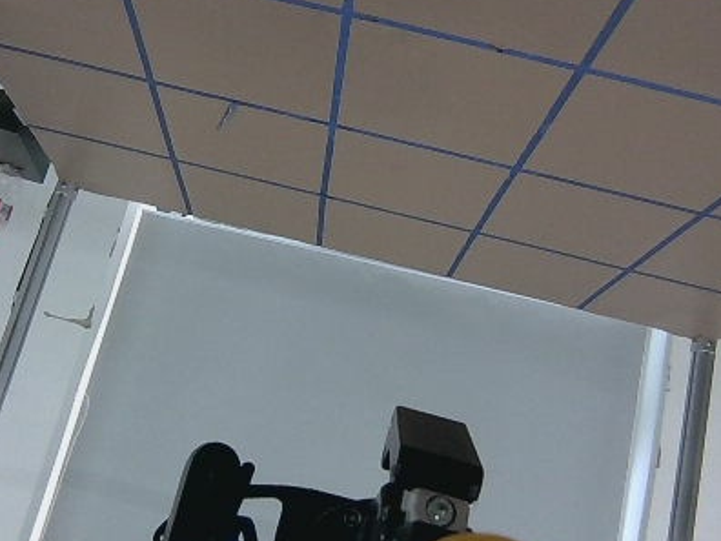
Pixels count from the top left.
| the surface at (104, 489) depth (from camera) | 2.5 m |
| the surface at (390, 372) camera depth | 2.6 m |
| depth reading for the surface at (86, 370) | 2.6 m |
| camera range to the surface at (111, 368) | 2.6 m |
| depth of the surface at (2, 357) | 1.4 m |
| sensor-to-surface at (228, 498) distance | 0.3 m |
